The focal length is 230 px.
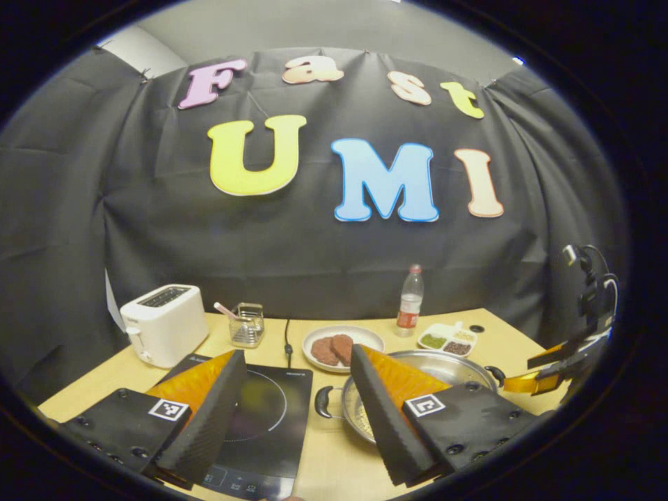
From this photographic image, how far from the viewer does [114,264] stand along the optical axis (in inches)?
22.69

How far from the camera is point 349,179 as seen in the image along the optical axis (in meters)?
0.663

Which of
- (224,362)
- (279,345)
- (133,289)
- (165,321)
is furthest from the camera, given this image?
(133,289)

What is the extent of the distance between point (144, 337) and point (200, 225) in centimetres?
44.3

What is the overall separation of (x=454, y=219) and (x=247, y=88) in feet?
3.194

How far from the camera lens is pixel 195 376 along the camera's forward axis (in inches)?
3.44

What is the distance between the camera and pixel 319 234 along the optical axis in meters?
0.669

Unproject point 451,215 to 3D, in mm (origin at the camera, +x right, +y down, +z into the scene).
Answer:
(418, -137, 699)

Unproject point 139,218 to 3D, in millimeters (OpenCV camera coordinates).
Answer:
(-706, -145, 581)

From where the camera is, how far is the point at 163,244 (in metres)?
0.613

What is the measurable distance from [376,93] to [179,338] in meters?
1.137

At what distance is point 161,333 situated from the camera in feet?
1.084

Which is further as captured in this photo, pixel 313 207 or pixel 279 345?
pixel 313 207

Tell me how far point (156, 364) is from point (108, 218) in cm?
73.5

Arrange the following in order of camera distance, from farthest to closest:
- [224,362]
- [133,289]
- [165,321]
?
[133,289]
[165,321]
[224,362]

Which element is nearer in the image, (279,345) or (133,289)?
(279,345)

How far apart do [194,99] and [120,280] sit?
0.947m

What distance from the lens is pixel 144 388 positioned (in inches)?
9.67

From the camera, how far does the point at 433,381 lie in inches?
3.50

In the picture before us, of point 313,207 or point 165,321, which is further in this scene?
point 313,207

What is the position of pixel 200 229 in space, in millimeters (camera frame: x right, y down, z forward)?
(-430, -82, 624)

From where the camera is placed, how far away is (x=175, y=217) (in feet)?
1.982

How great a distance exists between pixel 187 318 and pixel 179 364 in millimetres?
147
